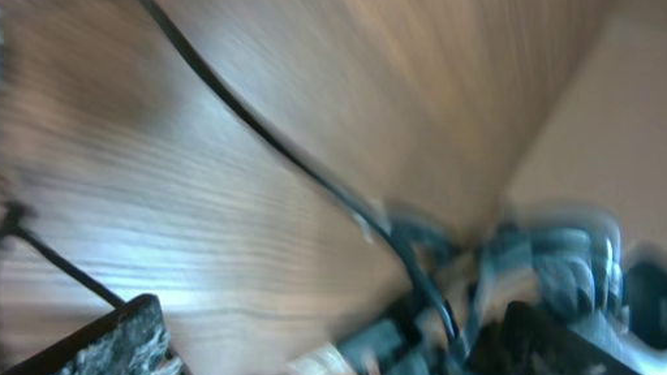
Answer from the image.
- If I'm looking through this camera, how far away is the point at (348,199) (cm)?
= 40.4
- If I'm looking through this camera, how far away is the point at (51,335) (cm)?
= 23.6
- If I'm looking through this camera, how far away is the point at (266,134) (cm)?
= 28.2
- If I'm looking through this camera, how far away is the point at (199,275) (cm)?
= 30.2
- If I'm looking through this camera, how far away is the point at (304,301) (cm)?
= 44.1
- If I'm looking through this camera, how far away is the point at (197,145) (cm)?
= 24.5
